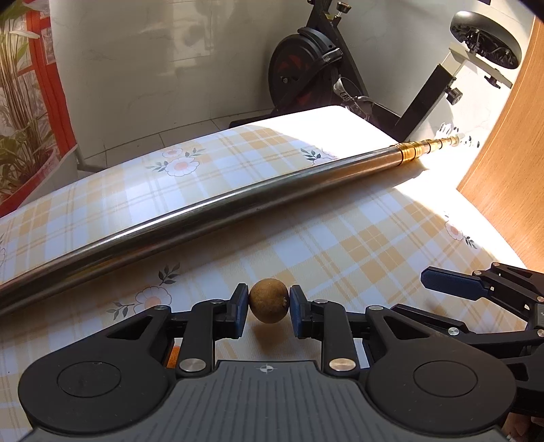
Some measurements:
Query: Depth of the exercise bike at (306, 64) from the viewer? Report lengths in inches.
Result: I'd say 35.3 inches.
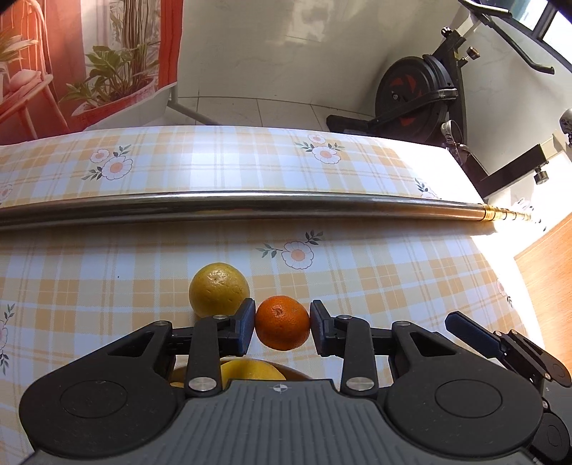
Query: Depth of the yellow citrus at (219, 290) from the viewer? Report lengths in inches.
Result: I'd say 7.0 inches.
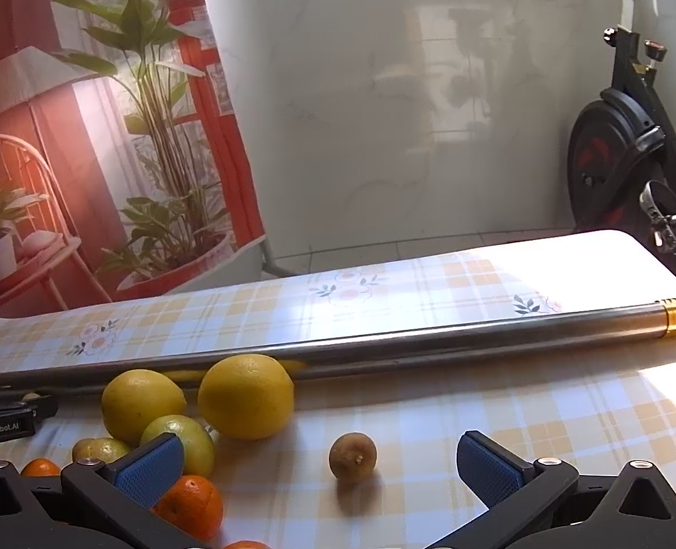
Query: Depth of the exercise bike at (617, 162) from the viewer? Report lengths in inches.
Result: I'd say 34.2 inches.
